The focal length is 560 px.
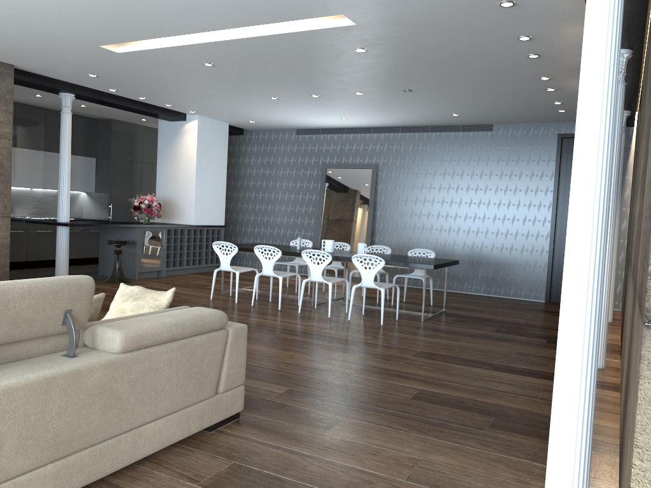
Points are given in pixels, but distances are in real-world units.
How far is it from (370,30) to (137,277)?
6182 mm

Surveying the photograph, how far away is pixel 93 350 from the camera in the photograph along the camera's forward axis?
2.64 metres

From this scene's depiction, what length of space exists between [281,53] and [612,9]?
4154 mm

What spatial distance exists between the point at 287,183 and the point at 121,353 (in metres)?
9.33

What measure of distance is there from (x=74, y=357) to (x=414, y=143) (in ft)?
28.8

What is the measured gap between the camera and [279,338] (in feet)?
18.7

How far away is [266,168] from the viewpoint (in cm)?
1201

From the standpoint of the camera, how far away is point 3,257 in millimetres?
7393

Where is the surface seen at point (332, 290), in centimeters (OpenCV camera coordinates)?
(12, 79, 948)

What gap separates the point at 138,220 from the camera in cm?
1241

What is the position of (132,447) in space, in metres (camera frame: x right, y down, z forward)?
(-0.92, 0.96, 2.68)

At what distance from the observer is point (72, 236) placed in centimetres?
1094

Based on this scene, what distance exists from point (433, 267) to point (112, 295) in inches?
172

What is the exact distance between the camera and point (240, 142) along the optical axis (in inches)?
485

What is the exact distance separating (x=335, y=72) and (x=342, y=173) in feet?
14.3

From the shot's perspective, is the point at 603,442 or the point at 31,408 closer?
the point at 31,408

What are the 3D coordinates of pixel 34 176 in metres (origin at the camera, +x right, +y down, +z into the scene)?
(-5.47, -1.26, 10.58)

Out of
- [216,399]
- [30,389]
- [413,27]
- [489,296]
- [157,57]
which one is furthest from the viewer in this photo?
[489,296]

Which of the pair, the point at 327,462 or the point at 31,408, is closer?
the point at 31,408

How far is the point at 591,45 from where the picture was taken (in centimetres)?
252

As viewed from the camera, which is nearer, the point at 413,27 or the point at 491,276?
the point at 413,27

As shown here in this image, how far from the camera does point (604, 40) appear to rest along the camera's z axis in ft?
8.17

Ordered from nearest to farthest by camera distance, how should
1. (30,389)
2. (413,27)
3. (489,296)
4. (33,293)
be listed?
(30,389), (33,293), (413,27), (489,296)
